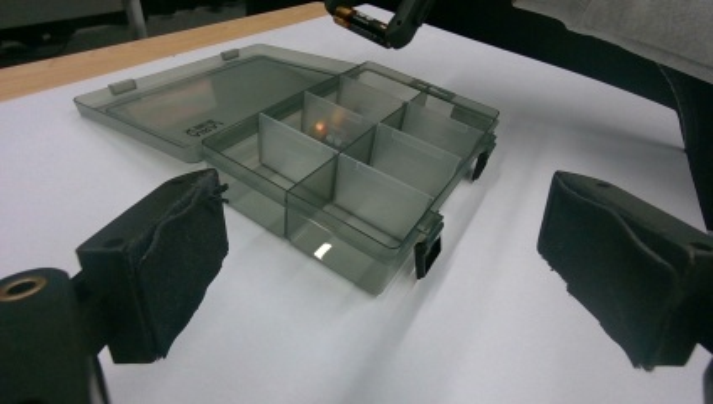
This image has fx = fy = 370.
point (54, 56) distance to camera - 166.7 cm.
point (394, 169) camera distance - 26.5 cm.
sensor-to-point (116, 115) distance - 26.8 cm.
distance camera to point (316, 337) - 17.6 cm.
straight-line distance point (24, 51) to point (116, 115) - 194.0 cm.
